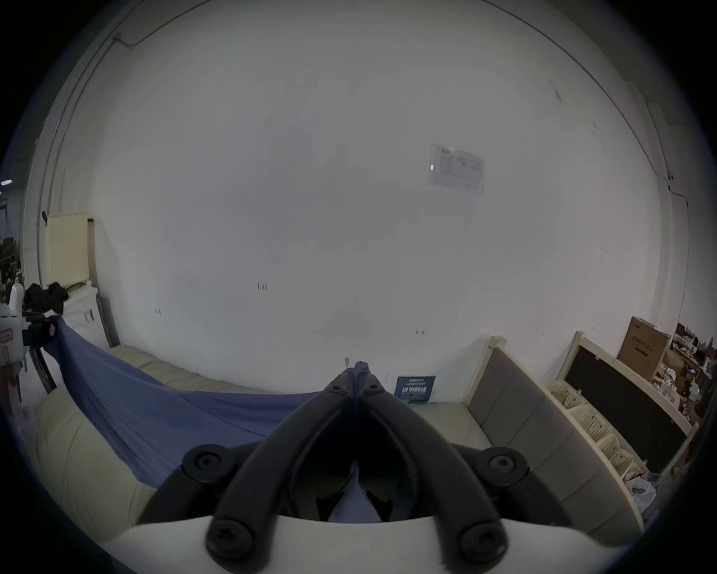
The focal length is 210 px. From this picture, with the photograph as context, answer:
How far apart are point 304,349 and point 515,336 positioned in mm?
970

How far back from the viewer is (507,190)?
661mm

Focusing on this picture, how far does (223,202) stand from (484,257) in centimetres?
102.3

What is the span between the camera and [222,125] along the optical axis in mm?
571

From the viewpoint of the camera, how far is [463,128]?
23.64 inches

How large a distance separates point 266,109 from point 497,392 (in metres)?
1.392

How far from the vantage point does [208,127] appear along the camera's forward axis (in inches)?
22.33

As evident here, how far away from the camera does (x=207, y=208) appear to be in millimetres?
657

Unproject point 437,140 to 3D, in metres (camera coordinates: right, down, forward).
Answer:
(0.286, -0.532, 0.619)

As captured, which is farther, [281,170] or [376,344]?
[376,344]

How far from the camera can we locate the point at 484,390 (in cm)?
71.4

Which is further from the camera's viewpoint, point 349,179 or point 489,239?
point 489,239

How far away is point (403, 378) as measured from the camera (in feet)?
2.805

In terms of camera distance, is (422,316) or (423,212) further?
(422,316)

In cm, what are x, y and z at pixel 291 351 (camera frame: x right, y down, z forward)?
(-27.5, 26.1, 80.7)

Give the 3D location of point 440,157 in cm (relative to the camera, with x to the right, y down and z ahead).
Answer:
(29.4, -46.6, 63.7)

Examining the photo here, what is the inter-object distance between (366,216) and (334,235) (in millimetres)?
127

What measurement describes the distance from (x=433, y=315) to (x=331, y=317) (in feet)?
1.280

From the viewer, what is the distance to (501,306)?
0.781m

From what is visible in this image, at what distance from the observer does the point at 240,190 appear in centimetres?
64.9

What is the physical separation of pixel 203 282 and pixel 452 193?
103.4 cm
